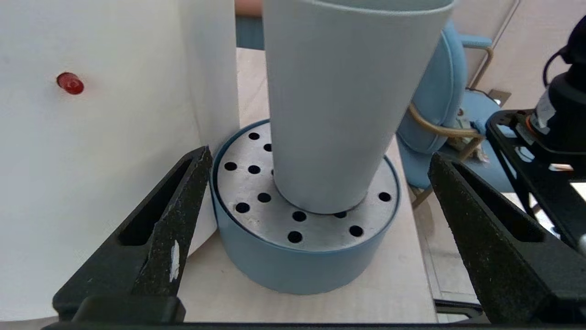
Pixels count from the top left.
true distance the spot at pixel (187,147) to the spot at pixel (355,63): 9.2 cm.
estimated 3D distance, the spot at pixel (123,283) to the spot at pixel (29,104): 7.2 cm.
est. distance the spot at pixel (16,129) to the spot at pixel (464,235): 15.5 cm.
